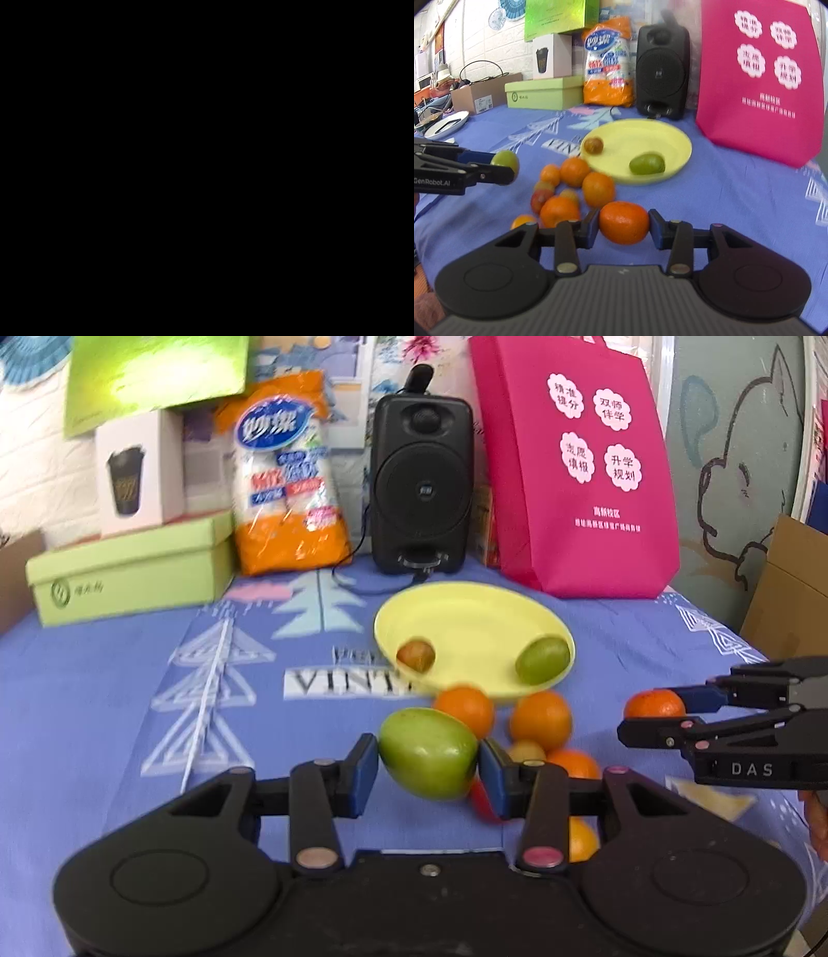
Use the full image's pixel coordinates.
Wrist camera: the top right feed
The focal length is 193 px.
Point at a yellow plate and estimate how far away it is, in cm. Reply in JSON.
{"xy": [647, 129], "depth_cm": 38.3}
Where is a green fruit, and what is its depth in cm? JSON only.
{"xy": [647, 163], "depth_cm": 24.7}
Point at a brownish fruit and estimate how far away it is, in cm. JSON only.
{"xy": [594, 145], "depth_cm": 31.1}
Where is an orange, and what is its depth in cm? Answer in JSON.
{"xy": [624, 220], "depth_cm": 12.1}
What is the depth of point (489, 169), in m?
0.143
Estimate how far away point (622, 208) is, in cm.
12.6
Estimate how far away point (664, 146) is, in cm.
33.5
